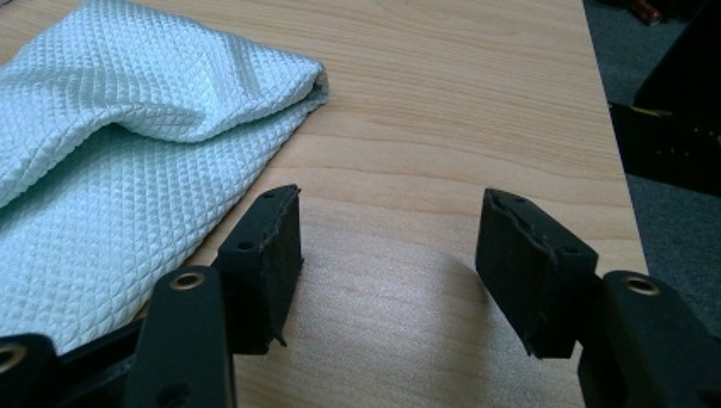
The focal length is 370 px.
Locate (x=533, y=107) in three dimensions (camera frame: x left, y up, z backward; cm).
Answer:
(-7.4, 4.1, -15.6)

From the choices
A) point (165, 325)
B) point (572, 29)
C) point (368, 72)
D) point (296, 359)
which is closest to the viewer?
point (165, 325)

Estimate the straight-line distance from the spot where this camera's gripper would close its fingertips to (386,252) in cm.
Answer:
0.8

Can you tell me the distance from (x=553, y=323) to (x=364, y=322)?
4.7 centimetres

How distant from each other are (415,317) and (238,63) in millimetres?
106

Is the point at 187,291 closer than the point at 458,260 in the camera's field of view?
Yes

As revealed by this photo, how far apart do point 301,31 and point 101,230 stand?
0.416 feet

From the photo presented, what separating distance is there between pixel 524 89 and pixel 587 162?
0.147ft

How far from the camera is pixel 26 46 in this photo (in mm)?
136

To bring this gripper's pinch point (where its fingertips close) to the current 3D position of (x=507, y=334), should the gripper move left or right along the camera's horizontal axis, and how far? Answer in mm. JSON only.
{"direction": "right", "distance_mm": 31}

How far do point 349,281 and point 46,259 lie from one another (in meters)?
0.08

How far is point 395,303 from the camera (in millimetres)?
101

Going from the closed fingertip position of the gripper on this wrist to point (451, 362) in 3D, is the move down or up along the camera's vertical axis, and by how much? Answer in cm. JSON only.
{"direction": "down", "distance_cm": 3.4}

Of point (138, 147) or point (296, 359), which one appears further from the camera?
point (138, 147)

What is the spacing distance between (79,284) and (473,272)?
4.23 inches

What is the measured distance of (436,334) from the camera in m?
0.10

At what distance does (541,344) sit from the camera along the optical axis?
0.07m

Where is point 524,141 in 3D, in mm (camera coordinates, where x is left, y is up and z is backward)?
(-64, 24, -143)

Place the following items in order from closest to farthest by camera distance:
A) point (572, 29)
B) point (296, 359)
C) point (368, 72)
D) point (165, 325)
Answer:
point (165, 325), point (296, 359), point (368, 72), point (572, 29)

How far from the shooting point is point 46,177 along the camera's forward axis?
0.11 m

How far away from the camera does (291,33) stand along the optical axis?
177 millimetres

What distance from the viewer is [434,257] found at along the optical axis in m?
0.11

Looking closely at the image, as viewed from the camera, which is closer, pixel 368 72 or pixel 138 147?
pixel 138 147

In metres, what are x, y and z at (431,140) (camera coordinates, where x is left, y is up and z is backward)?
(-0.027, 0.024, -0.140)

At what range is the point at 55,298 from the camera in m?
0.09

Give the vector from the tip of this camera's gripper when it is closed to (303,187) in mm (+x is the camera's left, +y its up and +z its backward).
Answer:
(27, 12, -10)

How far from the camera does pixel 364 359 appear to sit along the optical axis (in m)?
0.09
